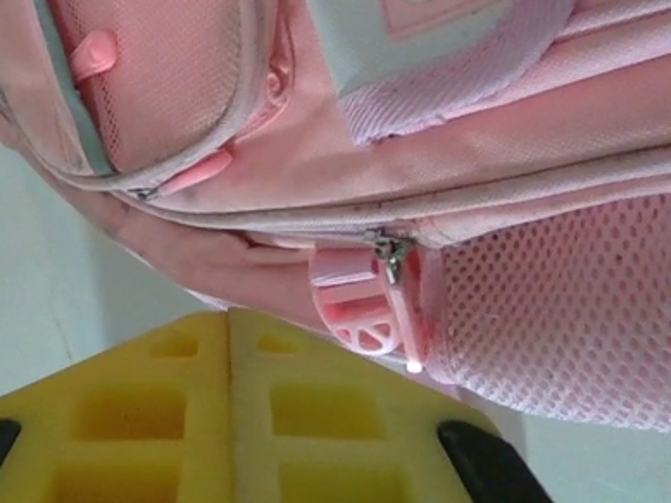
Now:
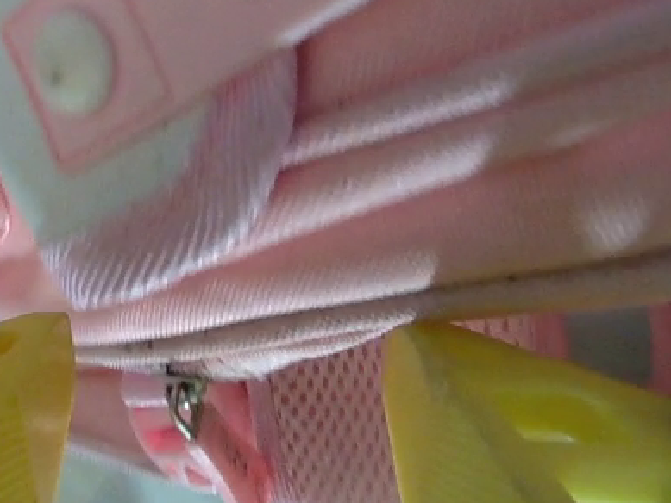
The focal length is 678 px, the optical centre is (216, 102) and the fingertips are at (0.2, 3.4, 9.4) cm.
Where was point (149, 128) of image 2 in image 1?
[464, 12]
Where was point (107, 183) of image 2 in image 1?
[420, 47]
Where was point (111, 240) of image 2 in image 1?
[417, 80]
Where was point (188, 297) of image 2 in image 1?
[440, 146]
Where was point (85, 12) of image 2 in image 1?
out of view
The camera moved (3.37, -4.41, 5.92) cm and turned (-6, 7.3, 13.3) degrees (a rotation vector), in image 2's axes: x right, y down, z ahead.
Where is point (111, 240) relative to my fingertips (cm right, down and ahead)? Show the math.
Match in image 1: (417, 80)
Lens distortion: small
Without the rotation = (417, 80) rotated by (6, -7.3, -13.3) degrees = (310, -25)
Parallax in y = -25 − 240 = -265 px
Pixels from centre = -25 − 102 = -127 px
Depth = (focal length × move down − pixels from centre × move ahead) ÷ parallax = (678 × (-4.41) − (-127) × 5.92) ÷ (-265) = (-2989.98 − (-751.84)) ÷ (-265) = -2238.14 ÷ (-265) = 8.4 cm
Right of the camera = (x − centre x) × depth ÷ focal length = (111 − 216) × 8.4 ÷ 678 = -1.3 cm
Down from the camera = (y − centre y) × depth ÷ focal length = (240 − 102) × 8.4 ÷ 678 = 1.7 cm
Offset = (right, down, depth) − fingertips = (-1.3, 1.7, 8.4) − (0.2, 3.4, 9.4) = (-1.5, -1.7, -1.0) cm
Between the fingers? no
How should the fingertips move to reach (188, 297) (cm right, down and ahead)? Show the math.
Match in image 1: (440, 146)
Lens distortion: small
Without the rotation = (440, 146) rotated by (6, -7.3, -13.3) degrees = (345, 34)
Parallax in y = 34 − 297 = -263 px
Pixels from centre = 34 − 102 = -68 px
Depth = (focal length × move down − pixels from centre × move ahead) ÷ parallax = (678 × (-4.41) − (-68) × 5.92) ÷ (-263) = (-2989.98 − (-402.56)) ÷ (-263) = -2587.42 ÷ (-263) = 9.8 cm
Right of the camera = (x − centre x) × depth ÷ focal length = (188 − 216) × 9.8 ÷ 678 = -0.4 cm
Down from the camera = (y − centre y) × depth ÷ focal length = (297 − 102) × 9.8 ÷ 678 = 2.8 cm
Offset = (right, down, depth) − fingertips = (-0.4, 2.8, 9.8) − (0.2, 3.4, 9.4) = (-0.6, -0.6, 0.4) cm
Between the fingers? maybe
